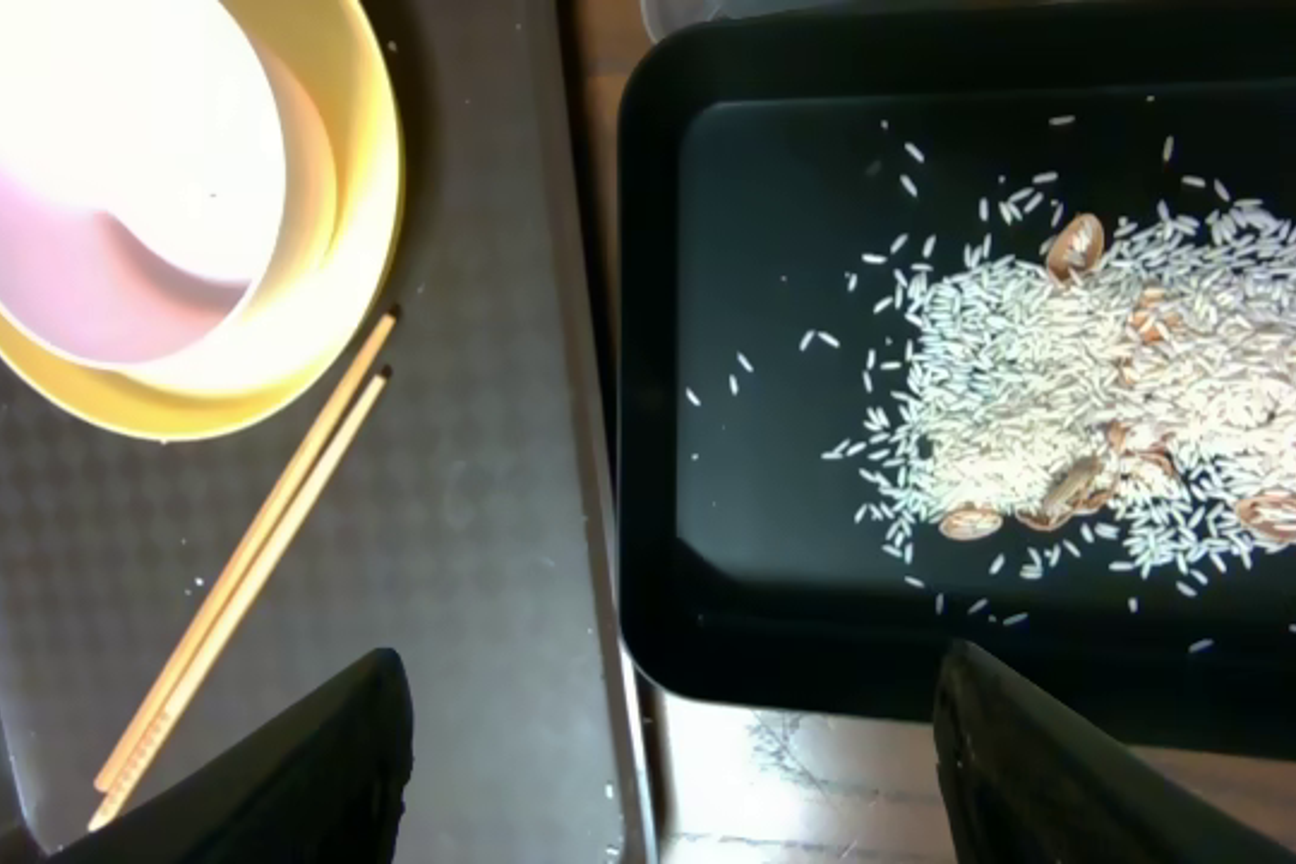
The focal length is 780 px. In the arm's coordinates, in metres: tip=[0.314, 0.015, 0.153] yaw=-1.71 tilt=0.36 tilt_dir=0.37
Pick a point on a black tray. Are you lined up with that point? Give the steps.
Black tray: at (762, 481)
Going straight down, the gripper lands at: (750, 481)
Error right in the picture ≈ 0.004 m
Error up in the picture ≈ 0.000 m
Picture right, in the arm's axes = (cos(yaw), sin(yaw)) = (cos(-1.71), sin(-1.71)) = (-0.139, -0.990)
Picture up, in the arm's axes = (-sin(yaw), cos(yaw)) = (0.990, -0.139)
Move = error right · picture right + error up · picture up = 0.004 · (-0.139, -0.990) + 0.000 · (0.990, -0.139) = (-0.001, -0.004) m
Goal = tip + move = (0.314, 0.015) + (-0.001, -0.004) = (0.313, 0.011) m
Distance to move = √((-0.001)² + (-0.004)²) = 0.004 m
Lined up (within 0.02 m)? 0.004 < 0.02, so yes
